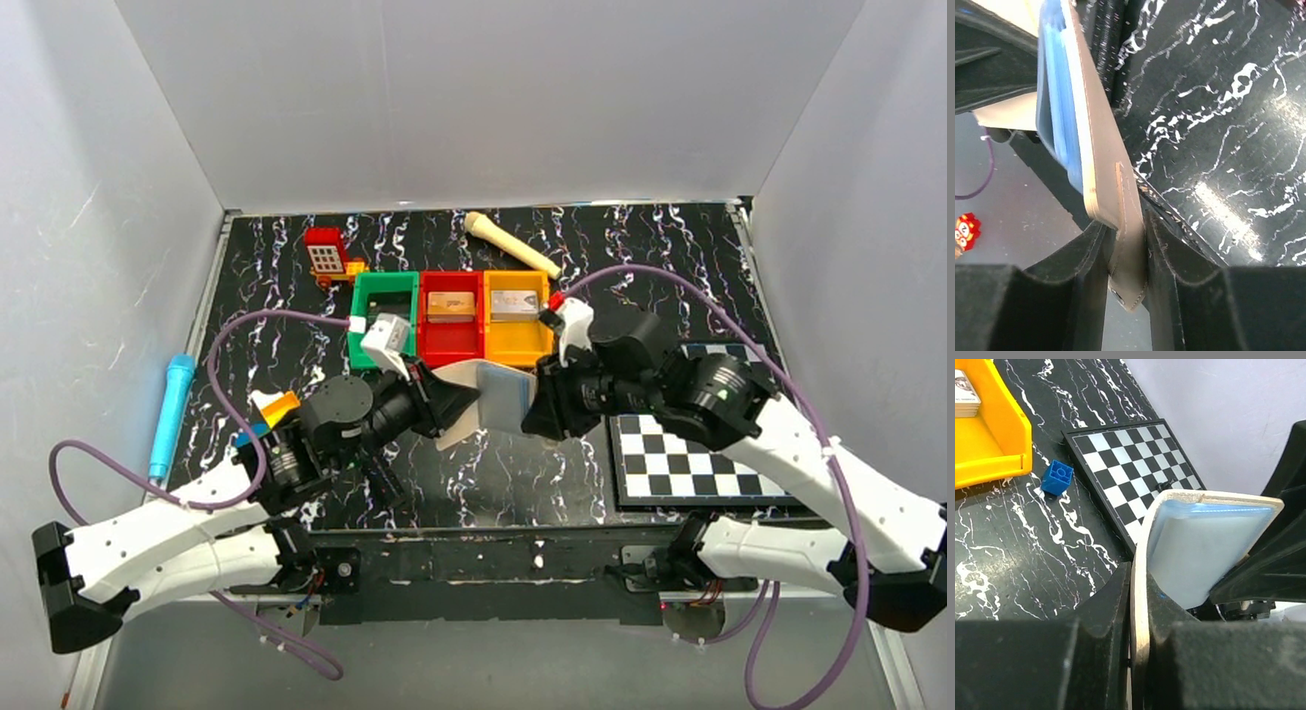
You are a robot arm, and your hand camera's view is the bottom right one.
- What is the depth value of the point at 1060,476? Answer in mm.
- About 425 mm from the camera.
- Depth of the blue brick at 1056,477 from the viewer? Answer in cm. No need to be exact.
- 43 cm or so.
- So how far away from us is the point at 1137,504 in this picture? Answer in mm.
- Close to 531 mm.
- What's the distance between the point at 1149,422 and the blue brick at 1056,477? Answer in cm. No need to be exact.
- Roughly 33 cm.
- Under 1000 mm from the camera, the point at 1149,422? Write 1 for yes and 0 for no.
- 1
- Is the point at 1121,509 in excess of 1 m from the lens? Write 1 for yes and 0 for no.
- 0
